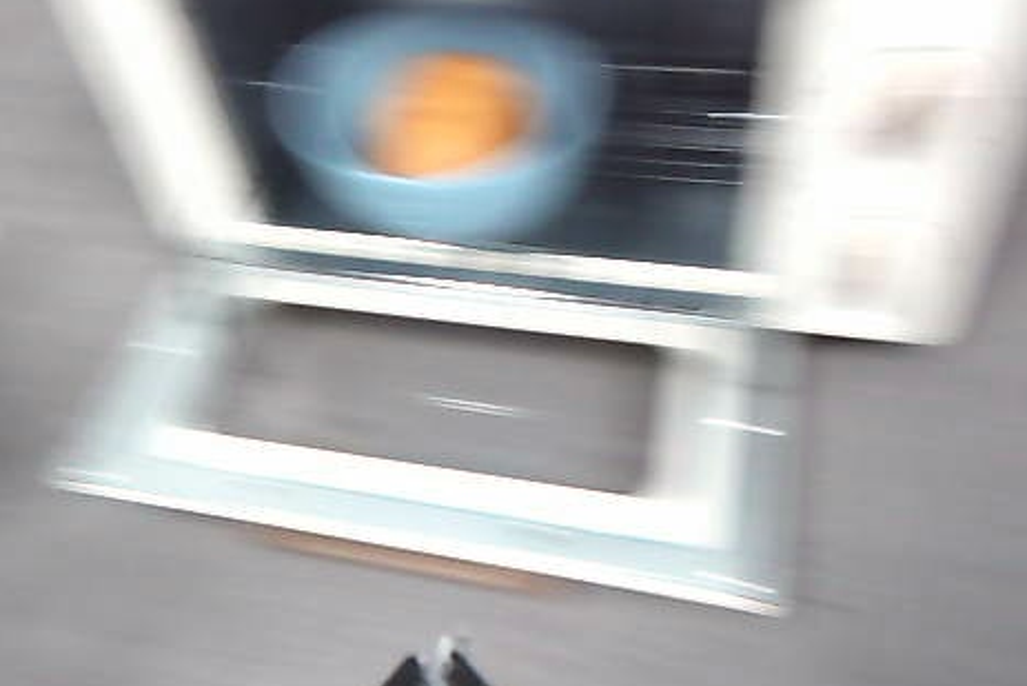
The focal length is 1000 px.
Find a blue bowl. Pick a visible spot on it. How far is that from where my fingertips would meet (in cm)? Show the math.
Where the fingertips would meet: pixel (440, 678), depth: about 13.4 cm
Blue bowl: pixel (327, 83), depth: about 43.2 cm
Forward = object depth - fingertip depth = 43.2 - 13.4 = 29.8 cm
Right of the fingertips: about -4.9 cm
Down from the fingertips: about -19.9 cm
Total distance = sqrt(forward^2 + right^2 + down^2) = sqrt(29.8^2 + (-4.9)^2 + (-19.9)^2) = 36.2 cm
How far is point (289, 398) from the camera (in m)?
0.51
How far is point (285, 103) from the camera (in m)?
0.44
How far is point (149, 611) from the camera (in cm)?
44.5
